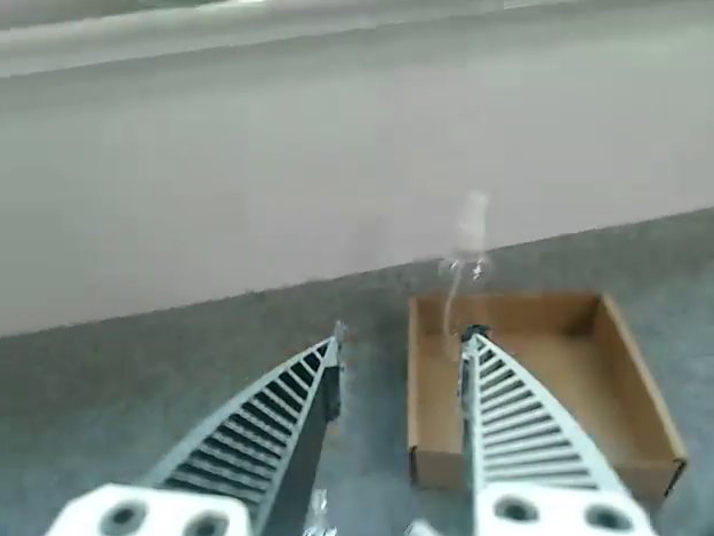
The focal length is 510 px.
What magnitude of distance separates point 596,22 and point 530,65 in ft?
0.210

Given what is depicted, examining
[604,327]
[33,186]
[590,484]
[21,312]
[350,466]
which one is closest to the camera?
[590,484]

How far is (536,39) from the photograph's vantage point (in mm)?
442

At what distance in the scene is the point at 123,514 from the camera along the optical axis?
0.075m

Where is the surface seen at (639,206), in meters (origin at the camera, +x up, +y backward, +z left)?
(0.066, -0.556, -0.303)

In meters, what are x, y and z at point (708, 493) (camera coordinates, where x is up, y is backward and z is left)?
(-0.134, -0.306, -0.210)

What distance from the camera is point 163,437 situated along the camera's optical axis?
1.267 feet

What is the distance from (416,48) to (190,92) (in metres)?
0.186

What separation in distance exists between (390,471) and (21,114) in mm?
380

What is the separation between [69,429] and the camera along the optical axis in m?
0.403

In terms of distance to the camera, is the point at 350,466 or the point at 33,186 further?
the point at 33,186

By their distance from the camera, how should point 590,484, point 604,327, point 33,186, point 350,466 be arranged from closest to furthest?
point 590,484
point 350,466
point 604,327
point 33,186

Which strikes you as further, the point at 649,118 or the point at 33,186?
the point at 649,118

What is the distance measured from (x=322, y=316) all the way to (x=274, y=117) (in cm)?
18.2

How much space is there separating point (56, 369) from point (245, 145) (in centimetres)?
26.1

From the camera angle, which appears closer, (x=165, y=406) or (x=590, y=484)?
(x=590, y=484)

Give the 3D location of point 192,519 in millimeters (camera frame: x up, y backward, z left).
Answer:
(-35, -72, 23)

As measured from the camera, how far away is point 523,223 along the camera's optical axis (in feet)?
1.768

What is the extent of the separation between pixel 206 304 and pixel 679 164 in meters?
0.508

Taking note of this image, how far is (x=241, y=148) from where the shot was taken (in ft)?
1.452

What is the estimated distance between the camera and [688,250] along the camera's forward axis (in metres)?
0.504

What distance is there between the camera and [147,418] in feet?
1.321

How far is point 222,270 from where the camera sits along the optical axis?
19.71 inches
